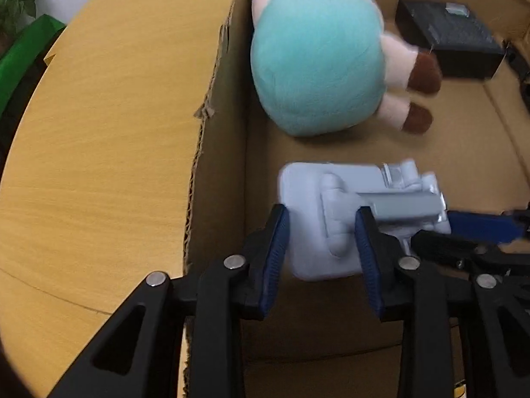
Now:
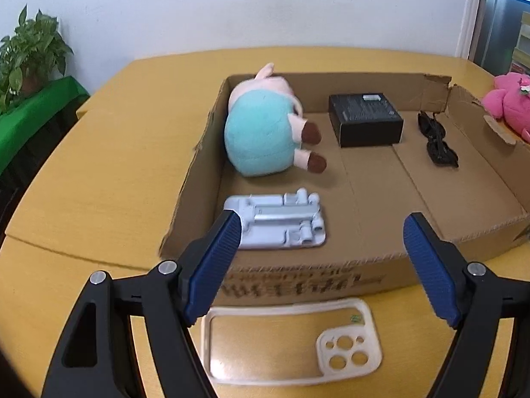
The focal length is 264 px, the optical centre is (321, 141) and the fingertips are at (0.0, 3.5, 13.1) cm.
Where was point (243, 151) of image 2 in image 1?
[294, 101]
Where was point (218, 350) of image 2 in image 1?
out of view
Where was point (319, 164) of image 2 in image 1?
[425, 122]
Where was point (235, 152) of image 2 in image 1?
[278, 99]
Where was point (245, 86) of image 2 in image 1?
out of view
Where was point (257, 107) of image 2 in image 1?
[320, 19]
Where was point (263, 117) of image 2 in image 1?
[334, 39]
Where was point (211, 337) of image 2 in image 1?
out of view
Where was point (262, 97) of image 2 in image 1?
[326, 0]
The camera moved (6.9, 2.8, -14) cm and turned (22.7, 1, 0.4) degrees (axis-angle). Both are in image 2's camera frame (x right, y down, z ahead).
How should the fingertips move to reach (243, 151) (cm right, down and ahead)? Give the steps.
Same point in image 1: (294, 101)
Lens distortion: small
With the camera's turn undone = (294, 101) rotated by (-22.7, -1, -0.4) degrees = (289, 207)
Shift in y = 207 - 151 = 56 px
Pixels from centre = 207 - 141 = 66 px
Depth = (focal length × move down - pixels from centre × move ahead) / shift = (264 × 2.8 - 66 × (-14)) / 56 = (739.2 - (-924)) / 56 = 1663.2 / 56 = 29.7 cm
Right of the camera ≈ -9.0 cm
Down from the camera ≈ 1.2 cm
Offset = (right, down, depth) - fingertips = (-9.0, 1.2, 29.7) - (0.0, 3.5, 13.1) = (-9.0, -2.3, 16.6) cm
Between the fingers? no
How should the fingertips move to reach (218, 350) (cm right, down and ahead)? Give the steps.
Same point in image 1: out of view, so can't triangulate
Estimated depth ≈ 15.8 cm
Right of the camera ≈ -8.6 cm
Down from the camera ≈ 17.6 cm
Offset = (right, down, depth) - fingertips = (-8.6, 17.6, 15.8) - (0.0, 3.5, 13.1) = (-8.6, 14.1, 2.7) cm
Between the fingers? no
